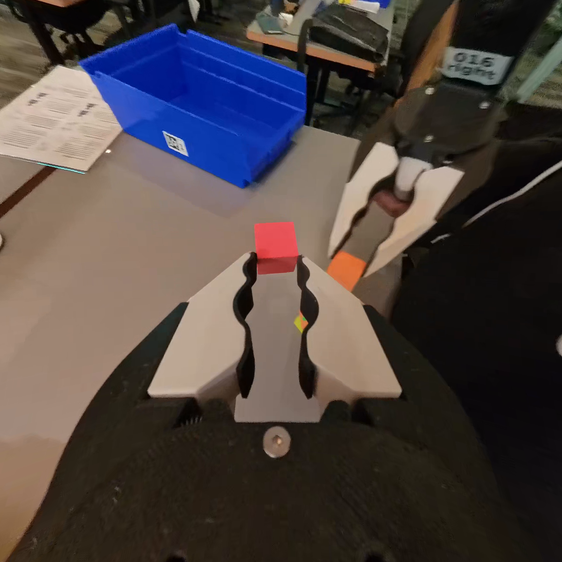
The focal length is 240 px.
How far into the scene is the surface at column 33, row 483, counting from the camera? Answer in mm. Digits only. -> 215
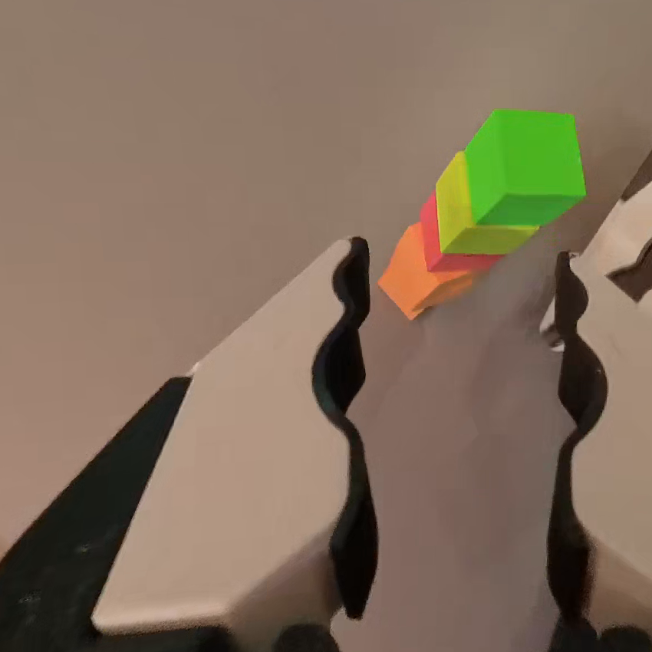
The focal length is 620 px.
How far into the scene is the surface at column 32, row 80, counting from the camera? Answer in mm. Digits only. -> 312
